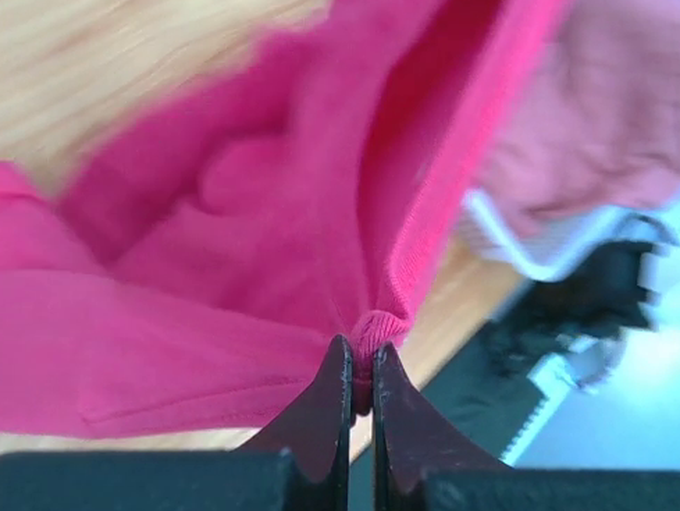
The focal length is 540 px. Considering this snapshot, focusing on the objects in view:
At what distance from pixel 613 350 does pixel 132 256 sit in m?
0.55

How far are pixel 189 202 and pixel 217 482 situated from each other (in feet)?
1.34

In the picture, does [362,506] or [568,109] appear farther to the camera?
[568,109]

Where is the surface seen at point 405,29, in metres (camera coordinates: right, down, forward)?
(0.029, -0.100, 0.243)

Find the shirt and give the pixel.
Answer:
(262,288)

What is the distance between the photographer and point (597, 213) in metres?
0.53

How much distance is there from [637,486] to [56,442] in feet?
1.52

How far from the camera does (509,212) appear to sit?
0.54 m

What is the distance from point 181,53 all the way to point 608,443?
633mm

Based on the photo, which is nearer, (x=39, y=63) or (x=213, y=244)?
(x=213, y=244)

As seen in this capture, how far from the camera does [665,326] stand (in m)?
0.47

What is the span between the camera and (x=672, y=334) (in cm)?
69.9

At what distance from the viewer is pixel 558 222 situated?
0.55 m

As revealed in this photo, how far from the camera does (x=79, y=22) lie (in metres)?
0.50

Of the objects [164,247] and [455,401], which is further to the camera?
[455,401]

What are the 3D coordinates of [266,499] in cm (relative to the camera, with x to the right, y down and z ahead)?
(-0.4, 1.4, 3.2)

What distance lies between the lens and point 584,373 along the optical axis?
0.62m

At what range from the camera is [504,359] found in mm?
584
